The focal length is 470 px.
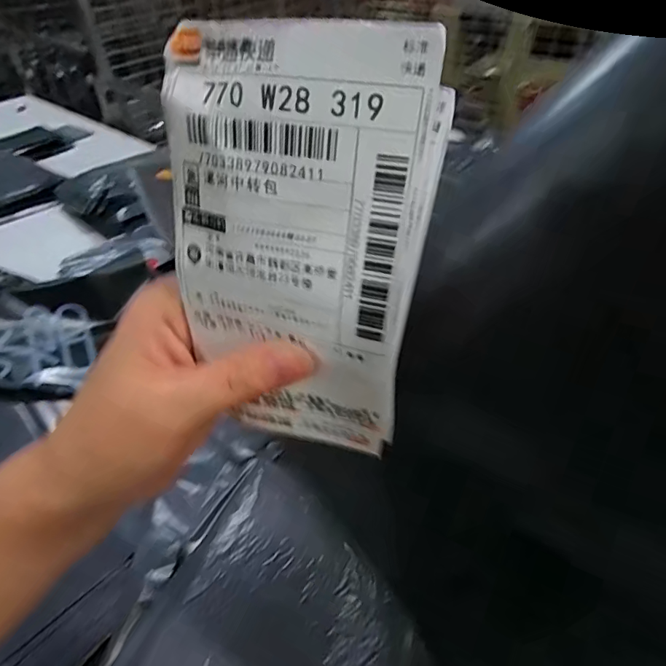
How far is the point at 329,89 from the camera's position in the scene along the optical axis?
118mm

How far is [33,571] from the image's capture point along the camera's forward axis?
0.200 metres

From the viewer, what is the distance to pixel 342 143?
12.2 centimetres

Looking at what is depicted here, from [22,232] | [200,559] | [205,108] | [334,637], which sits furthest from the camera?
[22,232]

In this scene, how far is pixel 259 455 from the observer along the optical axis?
2.094 feet

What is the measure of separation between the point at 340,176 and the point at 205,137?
0.131 feet

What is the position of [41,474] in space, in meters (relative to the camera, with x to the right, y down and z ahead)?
(-0.109, 0.053, 0.175)

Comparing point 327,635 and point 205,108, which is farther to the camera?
point 327,635

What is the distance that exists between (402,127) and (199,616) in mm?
538

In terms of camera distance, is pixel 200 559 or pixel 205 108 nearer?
pixel 205 108

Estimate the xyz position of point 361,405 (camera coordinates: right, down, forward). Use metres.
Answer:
(0.010, 0.026, 0.167)

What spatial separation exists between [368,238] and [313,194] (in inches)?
0.76

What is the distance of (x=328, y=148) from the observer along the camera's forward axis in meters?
0.123

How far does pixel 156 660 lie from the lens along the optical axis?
47.3 cm

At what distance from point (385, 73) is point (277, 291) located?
2.58 inches

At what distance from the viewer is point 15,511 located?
0.594 ft

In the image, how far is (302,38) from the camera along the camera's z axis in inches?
4.47

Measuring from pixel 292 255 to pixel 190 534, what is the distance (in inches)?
21.84

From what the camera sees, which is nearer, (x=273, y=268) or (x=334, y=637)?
(x=273, y=268)

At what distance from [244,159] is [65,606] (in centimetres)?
71.6

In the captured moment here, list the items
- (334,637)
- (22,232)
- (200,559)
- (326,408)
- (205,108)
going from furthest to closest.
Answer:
1. (22,232)
2. (200,559)
3. (334,637)
4. (326,408)
5. (205,108)

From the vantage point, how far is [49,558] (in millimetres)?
198

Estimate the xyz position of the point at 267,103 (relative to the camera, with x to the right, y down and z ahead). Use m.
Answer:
(-0.017, -0.060, 0.123)
